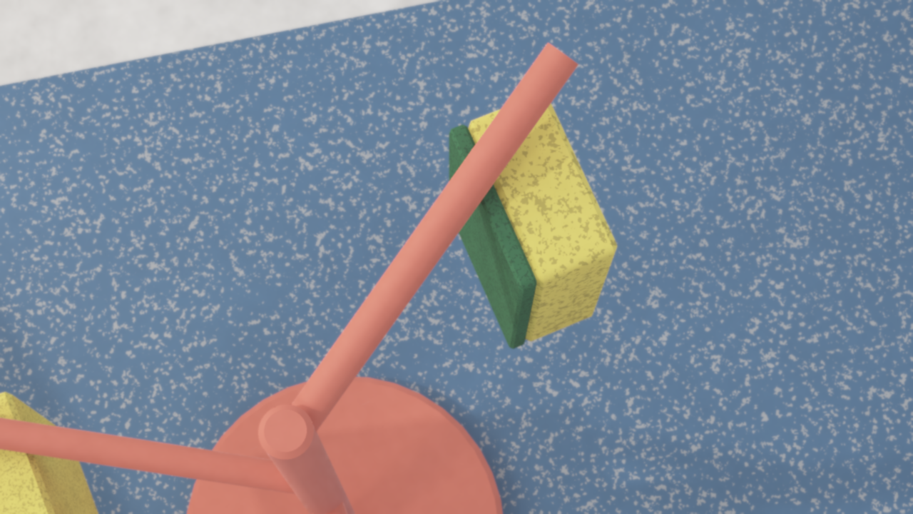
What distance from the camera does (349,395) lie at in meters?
0.819

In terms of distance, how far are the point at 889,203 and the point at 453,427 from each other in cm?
25.7

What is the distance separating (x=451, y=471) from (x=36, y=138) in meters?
0.281

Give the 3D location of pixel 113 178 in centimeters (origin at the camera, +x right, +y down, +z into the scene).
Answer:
(-17.9, -4.1, 86.3)

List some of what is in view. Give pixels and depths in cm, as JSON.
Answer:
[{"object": "sponge", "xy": [536, 233], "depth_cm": 51.6}]

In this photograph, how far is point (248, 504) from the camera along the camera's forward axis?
0.804 metres

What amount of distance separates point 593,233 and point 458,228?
4.2 cm

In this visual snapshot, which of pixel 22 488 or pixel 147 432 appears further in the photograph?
pixel 147 432

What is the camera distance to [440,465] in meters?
0.810

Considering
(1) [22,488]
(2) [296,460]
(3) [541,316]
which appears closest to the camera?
(2) [296,460]

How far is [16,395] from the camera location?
0.832 m

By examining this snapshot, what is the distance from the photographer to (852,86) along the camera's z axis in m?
0.878

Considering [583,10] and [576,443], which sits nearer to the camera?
[576,443]

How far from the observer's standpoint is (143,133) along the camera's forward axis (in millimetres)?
870

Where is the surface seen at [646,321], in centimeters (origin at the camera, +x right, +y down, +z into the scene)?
(9.7, 3.3, 84.4)

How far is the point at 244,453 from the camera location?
0.811 metres

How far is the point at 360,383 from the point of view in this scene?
820 mm

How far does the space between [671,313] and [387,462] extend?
0.164 metres
